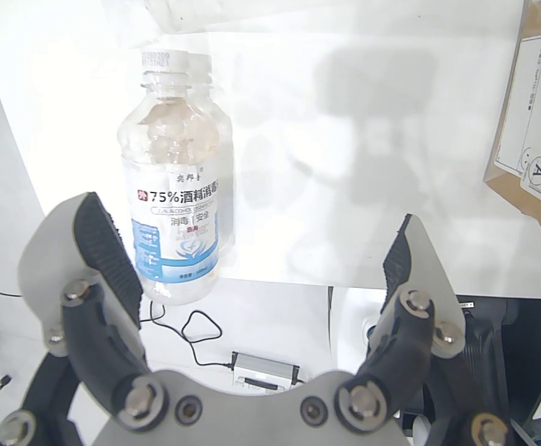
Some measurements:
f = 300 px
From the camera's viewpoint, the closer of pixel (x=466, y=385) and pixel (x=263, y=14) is pixel (x=466, y=385).
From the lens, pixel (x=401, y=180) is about 21.7 cm away.
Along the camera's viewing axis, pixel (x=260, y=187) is 23.6 cm out.
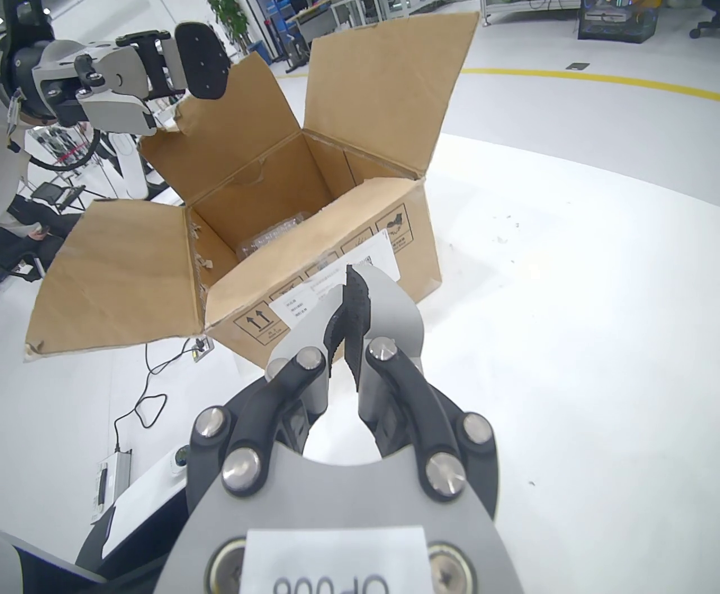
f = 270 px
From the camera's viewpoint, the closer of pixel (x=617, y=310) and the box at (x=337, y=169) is pixel (x=617, y=310).
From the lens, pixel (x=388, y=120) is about 27.2 cm away.
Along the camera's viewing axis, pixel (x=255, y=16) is 449.3 cm out.
